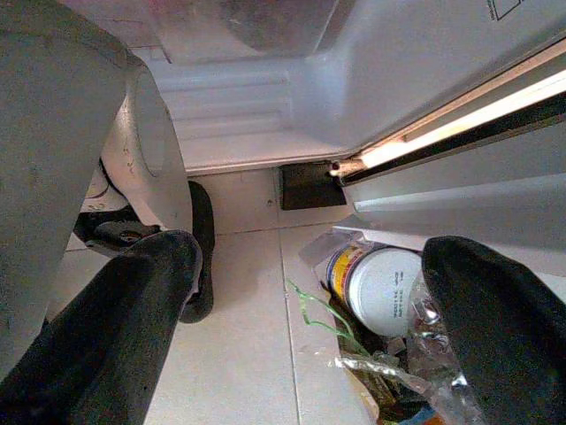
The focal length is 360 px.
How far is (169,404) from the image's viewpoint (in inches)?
23.95

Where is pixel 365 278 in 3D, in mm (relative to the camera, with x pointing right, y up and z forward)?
(141, -121, 615)

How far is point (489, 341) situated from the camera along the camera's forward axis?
74 millimetres

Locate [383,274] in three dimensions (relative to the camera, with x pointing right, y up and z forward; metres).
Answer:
(0.171, -0.113, 0.613)

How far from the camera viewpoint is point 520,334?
0.215 feet

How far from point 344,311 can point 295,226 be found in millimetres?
178

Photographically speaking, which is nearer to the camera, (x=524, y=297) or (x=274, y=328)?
(x=524, y=297)

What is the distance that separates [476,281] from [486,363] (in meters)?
0.017

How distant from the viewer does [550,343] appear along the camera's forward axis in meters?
0.061

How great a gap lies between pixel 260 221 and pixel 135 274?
0.577 metres

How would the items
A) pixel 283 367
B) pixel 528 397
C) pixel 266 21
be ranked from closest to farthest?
pixel 528 397, pixel 266 21, pixel 283 367

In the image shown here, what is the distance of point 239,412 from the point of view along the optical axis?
618 mm

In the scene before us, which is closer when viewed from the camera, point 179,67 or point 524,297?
point 524,297

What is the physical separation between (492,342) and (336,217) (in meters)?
0.595

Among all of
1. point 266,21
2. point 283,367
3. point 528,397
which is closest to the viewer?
point 528,397

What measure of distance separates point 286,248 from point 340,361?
0.686 ft

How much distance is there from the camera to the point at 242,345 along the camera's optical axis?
2.059 ft

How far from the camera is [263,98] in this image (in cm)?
56.6

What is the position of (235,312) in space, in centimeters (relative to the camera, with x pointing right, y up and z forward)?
(-8.4, -18.3, 63.2)

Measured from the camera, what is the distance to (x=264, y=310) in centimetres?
63.8

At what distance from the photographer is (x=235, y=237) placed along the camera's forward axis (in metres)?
0.637

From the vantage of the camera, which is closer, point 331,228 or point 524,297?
point 524,297

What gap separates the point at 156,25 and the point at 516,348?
49.2 centimetres
